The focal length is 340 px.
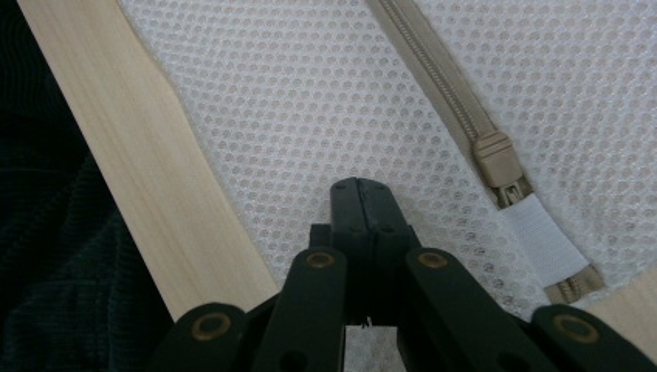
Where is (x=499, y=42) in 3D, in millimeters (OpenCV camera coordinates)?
(54, -45, 105)

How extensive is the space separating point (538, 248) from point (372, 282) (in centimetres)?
6.0

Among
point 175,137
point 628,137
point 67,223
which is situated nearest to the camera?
point 628,137

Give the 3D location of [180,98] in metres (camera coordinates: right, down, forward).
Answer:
(-0.054, -0.032, 0.122)

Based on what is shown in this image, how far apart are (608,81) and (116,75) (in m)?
0.167

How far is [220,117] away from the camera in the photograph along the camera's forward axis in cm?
11.9

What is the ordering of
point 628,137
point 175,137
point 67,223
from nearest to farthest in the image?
point 628,137, point 175,137, point 67,223

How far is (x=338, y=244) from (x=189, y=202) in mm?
70

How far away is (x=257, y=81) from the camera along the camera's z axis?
11.6 cm

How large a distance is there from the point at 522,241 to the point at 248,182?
0.294 feet

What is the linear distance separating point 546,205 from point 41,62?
0.223 metres

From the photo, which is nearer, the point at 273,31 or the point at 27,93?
the point at 273,31

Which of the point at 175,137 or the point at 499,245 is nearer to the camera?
the point at 499,245

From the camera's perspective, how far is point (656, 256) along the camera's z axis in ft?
0.316

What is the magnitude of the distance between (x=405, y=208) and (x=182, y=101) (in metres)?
0.088

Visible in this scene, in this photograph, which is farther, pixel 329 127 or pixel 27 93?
pixel 27 93

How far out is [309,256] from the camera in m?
0.072

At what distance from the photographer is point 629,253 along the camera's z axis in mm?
97

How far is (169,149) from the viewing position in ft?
0.402

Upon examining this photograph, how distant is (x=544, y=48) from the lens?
4.03 inches

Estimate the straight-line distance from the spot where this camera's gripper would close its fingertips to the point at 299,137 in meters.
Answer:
0.031

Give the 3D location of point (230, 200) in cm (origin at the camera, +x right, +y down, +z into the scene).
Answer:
(-3.4, 0.5, 11.8)

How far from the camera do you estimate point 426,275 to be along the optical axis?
0.065 meters

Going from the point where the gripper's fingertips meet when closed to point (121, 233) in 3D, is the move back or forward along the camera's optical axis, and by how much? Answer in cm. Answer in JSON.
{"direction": "forward", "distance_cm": 2.7}

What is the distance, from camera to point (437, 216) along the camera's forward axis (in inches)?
4.17

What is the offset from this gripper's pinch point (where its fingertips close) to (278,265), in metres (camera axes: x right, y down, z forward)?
(-0.026, 0.019, 0.002)

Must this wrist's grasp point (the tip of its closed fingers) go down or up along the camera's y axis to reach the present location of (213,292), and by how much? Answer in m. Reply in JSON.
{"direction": "down", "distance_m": 0.029}
